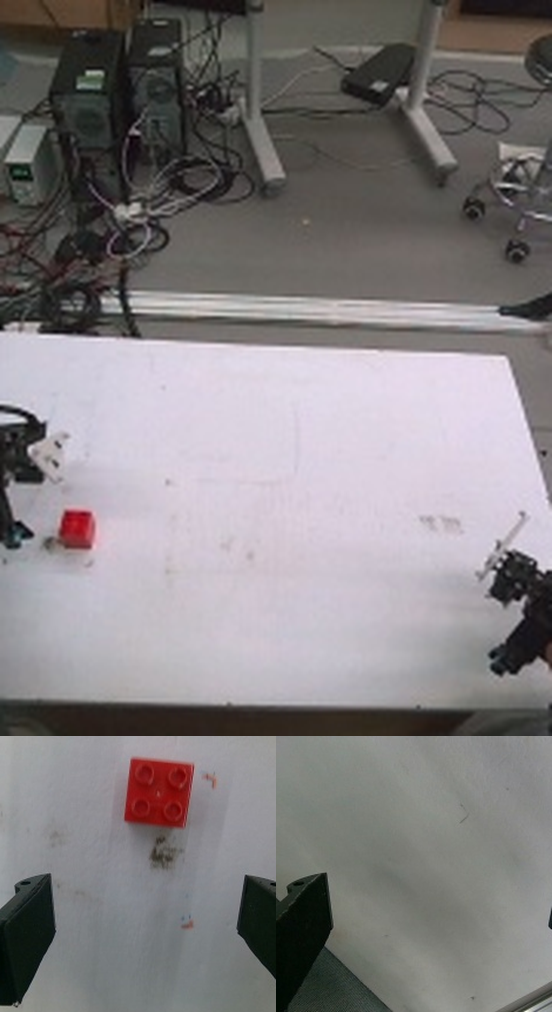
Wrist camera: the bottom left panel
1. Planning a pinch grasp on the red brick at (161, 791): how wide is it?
about 37 millimetres
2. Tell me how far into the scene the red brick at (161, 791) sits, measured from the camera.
about 149 millimetres
